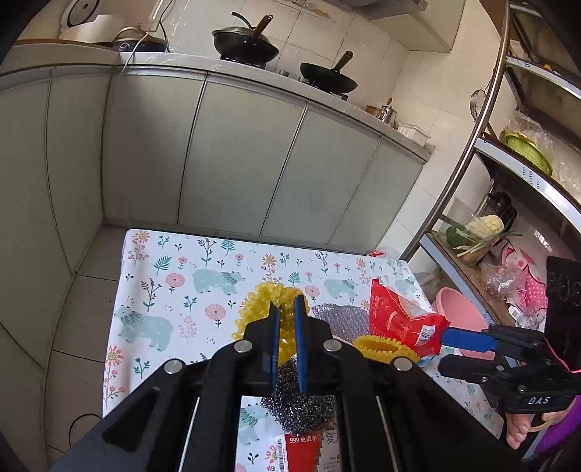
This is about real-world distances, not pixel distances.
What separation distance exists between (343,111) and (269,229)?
0.637m

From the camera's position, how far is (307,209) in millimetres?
1077

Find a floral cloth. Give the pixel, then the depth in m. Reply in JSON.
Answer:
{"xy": [172, 287], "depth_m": 0.224}

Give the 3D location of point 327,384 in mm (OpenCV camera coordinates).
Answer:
(12, 49, 63)

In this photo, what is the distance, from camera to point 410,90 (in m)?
1.154

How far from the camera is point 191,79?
23.33 inches

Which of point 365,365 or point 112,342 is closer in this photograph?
point 365,365

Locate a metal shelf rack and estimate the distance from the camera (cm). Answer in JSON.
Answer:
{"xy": [466, 151], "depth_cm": 52.5}

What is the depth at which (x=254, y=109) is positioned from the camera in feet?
2.405

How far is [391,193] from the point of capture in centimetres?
114.9

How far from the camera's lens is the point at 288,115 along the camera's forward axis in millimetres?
780

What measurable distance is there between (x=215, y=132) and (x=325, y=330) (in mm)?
830

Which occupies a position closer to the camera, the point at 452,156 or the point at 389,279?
the point at 389,279

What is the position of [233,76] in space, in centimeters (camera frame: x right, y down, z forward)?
(-19.7, -56.1, 63.1)

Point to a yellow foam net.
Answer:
(253, 309)

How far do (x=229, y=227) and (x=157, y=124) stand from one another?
0.557 meters

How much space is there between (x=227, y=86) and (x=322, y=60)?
2.748 ft

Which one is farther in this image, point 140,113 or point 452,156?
point 452,156

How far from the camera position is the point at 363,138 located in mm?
916

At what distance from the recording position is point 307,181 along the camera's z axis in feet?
3.230
